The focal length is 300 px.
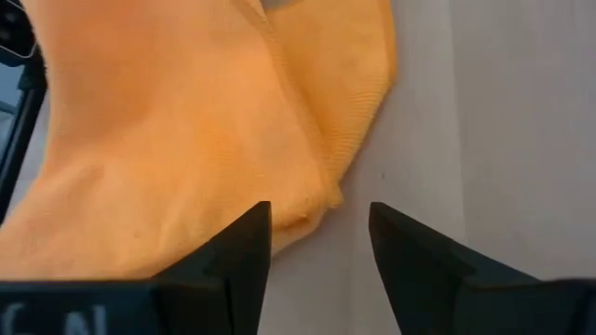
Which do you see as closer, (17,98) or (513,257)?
(513,257)

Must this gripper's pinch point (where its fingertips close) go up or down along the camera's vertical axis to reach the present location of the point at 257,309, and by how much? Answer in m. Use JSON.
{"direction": "down", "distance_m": 0.021}

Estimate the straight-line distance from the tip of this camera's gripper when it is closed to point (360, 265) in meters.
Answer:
0.042

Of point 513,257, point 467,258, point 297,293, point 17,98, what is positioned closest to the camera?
point 467,258

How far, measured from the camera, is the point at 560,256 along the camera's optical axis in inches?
4.44

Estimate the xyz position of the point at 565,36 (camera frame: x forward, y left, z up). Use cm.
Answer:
(13.2, -11.7, 5.8)

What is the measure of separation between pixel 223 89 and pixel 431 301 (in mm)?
155

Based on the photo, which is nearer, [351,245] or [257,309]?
[257,309]

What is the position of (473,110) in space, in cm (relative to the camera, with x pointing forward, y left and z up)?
(13.8, -8.0, 2.7)

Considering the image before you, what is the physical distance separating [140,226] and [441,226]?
0.521 ft

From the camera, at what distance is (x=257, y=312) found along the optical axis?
0.084m

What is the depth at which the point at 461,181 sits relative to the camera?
132 mm

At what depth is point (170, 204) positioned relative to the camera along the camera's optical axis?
17.0cm

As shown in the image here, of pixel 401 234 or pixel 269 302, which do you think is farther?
pixel 269 302

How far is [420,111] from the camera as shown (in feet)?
0.480

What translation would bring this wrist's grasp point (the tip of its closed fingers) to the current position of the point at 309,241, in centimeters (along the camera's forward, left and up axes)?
(4.0, 0.5, -1.7)

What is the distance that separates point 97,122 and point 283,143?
0.132 metres

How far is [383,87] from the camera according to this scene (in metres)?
0.154

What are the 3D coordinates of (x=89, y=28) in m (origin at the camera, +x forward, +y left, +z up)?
(0.183, 0.128, 0.085)

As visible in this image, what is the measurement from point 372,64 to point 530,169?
0.286 ft

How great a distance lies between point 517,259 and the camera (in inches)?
4.61

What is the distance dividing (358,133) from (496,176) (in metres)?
0.063

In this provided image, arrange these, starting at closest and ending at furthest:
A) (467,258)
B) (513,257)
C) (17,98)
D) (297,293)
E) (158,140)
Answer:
1. (467,258)
2. (513,257)
3. (297,293)
4. (158,140)
5. (17,98)

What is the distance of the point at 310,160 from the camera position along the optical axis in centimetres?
14.8

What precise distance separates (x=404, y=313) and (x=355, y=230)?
63 millimetres

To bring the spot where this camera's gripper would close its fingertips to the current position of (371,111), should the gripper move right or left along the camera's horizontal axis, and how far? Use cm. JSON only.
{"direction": "right", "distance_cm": 2.5}

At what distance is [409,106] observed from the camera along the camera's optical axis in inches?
5.85
